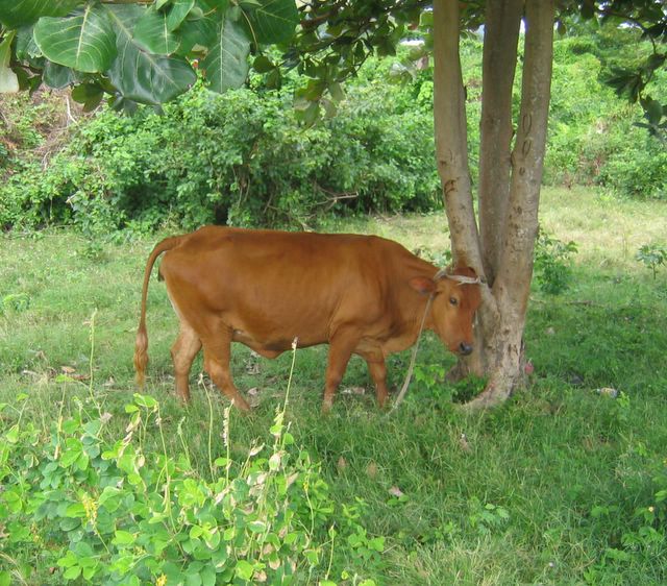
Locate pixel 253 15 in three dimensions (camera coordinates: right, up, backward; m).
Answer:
(-0.23, 0.79, -2.20)

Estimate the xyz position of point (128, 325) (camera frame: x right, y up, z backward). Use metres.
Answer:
(-1.86, -0.30, -7.05)

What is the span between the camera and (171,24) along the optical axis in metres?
1.92

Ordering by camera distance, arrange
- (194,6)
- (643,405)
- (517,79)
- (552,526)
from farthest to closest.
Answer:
(517,79), (643,405), (552,526), (194,6)

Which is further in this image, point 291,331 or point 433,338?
point 433,338

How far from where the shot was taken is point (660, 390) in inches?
195

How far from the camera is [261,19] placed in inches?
87.4

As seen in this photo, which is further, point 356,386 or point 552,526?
point 356,386

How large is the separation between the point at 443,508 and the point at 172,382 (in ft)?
9.15

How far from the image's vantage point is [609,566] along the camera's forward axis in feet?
10.3

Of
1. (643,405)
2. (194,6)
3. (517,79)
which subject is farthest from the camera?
(517,79)

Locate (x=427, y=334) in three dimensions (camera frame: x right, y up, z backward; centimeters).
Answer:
(82, -36, -679)

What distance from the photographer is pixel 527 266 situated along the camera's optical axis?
486 cm

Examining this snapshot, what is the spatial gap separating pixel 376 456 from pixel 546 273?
4.21 meters

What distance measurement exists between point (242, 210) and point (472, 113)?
719 centimetres

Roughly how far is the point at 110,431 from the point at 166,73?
2.93 metres

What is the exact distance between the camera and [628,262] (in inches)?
365

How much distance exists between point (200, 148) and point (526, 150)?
6449 mm

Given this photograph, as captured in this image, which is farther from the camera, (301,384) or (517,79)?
(517,79)

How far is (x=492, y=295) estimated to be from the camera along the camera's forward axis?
16.4ft

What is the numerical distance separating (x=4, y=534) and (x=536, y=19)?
3.86 meters

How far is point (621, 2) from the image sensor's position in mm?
5387

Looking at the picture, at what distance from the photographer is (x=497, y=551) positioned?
324 cm
